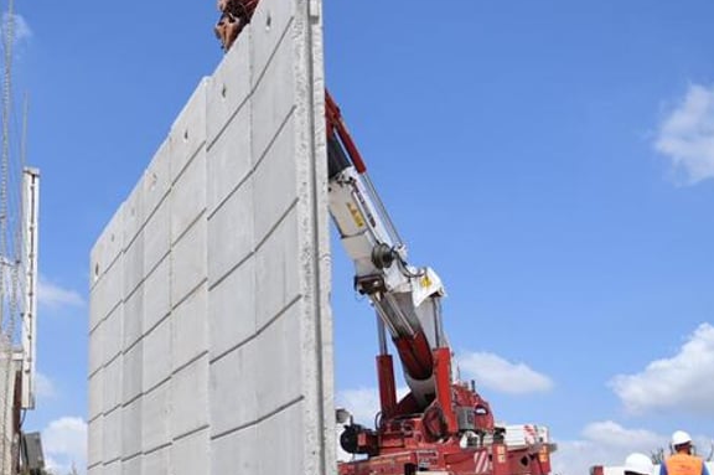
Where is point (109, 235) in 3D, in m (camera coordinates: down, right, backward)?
(-0.04, -3.23, -14.08)

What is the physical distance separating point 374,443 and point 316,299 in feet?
36.0

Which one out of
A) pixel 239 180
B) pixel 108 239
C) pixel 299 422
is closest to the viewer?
pixel 299 422

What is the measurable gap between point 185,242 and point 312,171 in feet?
11.3

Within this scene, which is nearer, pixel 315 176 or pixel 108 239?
pixel 315 176

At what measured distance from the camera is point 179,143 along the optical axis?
1046 centimetres

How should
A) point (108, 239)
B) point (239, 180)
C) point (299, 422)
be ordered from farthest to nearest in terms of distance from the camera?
point (108, 239) → point (239, 180) → point (299, 422)

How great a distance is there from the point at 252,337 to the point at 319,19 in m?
2.20

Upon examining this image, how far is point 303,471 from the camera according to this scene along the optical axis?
6.24 metres

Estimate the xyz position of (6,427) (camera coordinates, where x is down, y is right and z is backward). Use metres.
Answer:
(2.12, -3.90, -11.77)

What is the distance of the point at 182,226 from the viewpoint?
10.0 metres

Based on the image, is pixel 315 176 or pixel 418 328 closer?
pixel 315 176

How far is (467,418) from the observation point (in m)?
16.6

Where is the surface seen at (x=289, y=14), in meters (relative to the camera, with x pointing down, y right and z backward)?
(-1.41, -0.43, -6.96)

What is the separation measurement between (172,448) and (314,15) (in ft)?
14.5

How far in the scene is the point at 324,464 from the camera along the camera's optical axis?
20.3ft

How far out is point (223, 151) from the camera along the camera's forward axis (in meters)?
8.74

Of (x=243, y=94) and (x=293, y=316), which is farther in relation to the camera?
(x=243, y=94)

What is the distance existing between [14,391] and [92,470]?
5.27 feet

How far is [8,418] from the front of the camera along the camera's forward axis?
11.7 meters

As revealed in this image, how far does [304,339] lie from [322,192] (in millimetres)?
896

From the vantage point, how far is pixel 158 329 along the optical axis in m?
10.6

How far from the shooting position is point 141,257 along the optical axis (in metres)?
11.8
